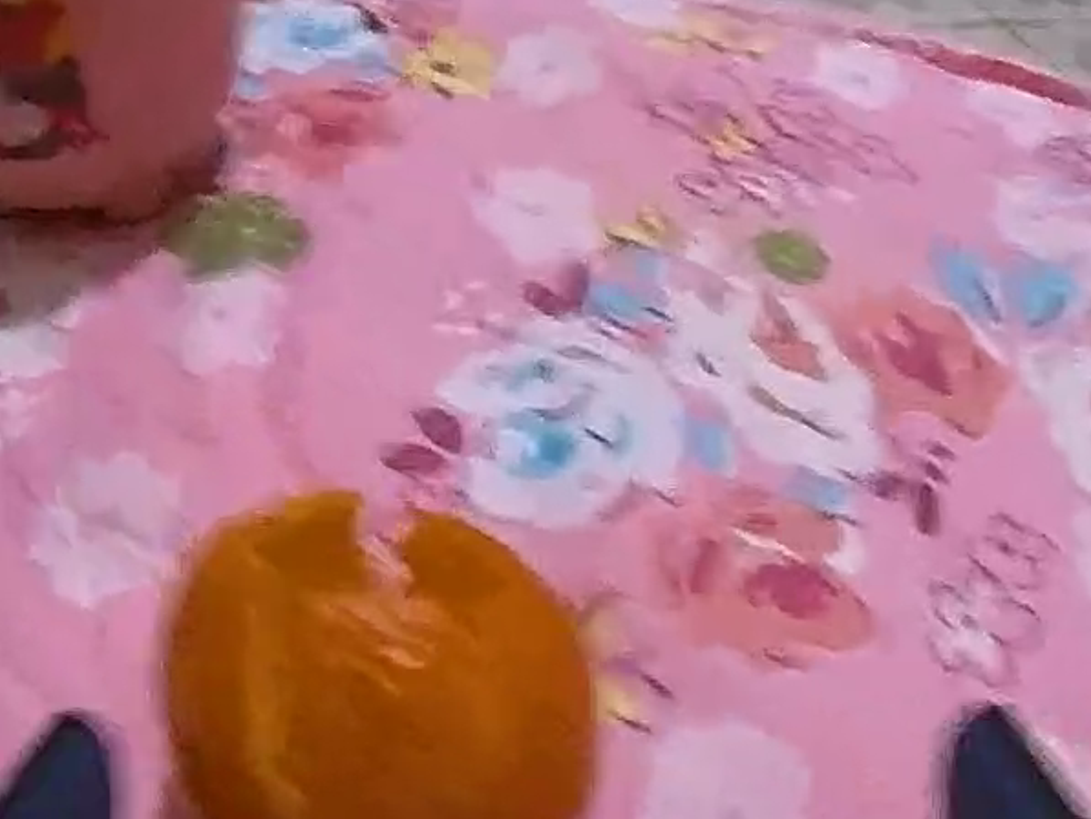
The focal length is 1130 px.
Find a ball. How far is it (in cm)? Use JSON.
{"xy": [379, 737], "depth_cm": 9.9}
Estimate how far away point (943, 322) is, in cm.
19.4
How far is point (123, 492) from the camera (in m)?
0.162
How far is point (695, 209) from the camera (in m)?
0.212
